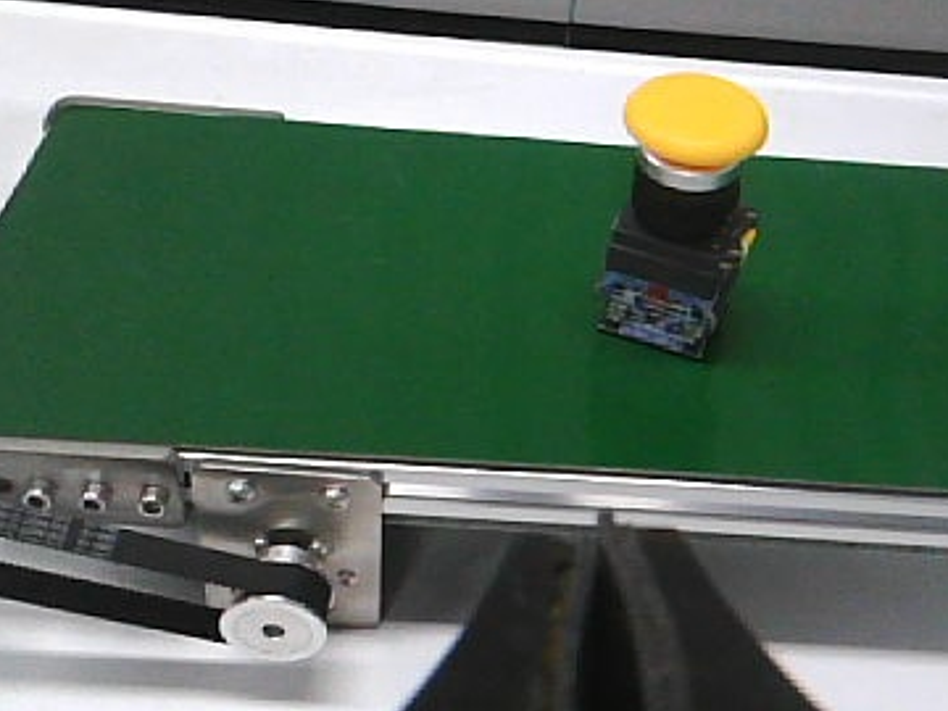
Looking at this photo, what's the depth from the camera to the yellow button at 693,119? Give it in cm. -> 33.4
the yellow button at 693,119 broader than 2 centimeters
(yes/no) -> Yes
